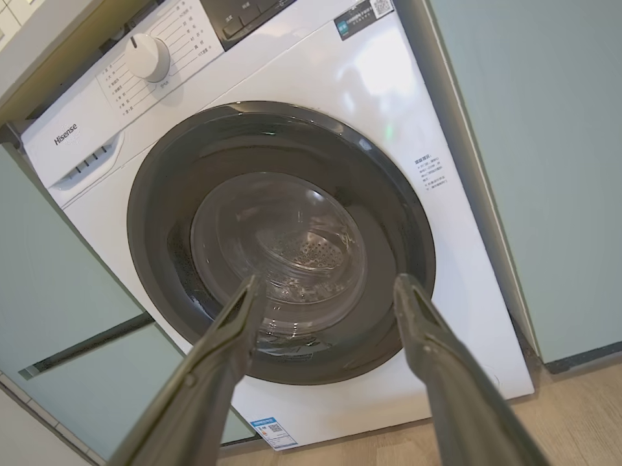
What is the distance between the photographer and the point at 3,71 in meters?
0.499

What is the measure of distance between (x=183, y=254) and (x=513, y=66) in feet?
1.836

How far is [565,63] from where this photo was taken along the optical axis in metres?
0.375

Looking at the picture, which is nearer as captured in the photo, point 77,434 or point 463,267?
point 463,267

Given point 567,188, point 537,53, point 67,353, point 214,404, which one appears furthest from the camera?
point 67,353

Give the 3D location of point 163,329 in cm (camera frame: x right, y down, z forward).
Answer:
(-29.2, 19.1, 64.3)

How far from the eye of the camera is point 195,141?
1.485 ft

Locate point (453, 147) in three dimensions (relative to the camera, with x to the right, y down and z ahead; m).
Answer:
(0.200, -0.120, 0.438)

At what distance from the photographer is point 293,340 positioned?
58.8 centimetres

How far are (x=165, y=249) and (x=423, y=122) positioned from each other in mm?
444

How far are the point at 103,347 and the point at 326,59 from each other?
0.733 meters

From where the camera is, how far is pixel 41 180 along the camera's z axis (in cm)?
56.1

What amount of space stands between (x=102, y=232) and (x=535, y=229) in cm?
71.3

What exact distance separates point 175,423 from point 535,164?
51.4cm

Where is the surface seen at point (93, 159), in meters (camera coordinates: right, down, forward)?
(-0.358, -0.121, 0.533)

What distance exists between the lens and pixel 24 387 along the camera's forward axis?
2.749 ft

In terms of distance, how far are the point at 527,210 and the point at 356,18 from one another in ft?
1.171

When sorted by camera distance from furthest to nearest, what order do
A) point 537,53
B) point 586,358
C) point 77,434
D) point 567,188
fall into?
1. point 77,434
2. point 586,358
3. point 567,188
4. point 537,53

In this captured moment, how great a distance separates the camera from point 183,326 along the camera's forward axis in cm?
58.9

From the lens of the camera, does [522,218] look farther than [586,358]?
No

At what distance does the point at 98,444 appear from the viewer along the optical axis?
35.57 inches

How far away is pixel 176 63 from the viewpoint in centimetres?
45.1

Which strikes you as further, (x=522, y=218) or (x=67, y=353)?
(x=67, y=353)
